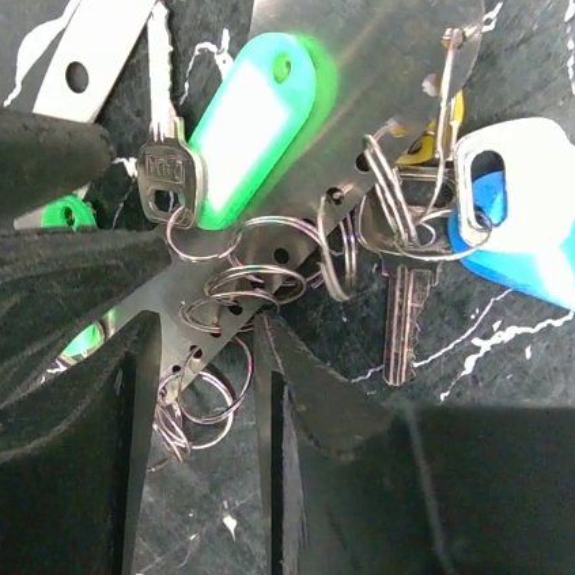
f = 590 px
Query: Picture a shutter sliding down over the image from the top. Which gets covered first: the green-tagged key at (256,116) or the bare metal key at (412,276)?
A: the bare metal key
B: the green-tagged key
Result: B
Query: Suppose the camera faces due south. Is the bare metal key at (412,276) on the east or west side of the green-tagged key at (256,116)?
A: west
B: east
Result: A
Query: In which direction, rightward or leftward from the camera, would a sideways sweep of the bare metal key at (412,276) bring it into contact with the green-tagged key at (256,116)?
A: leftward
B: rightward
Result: A
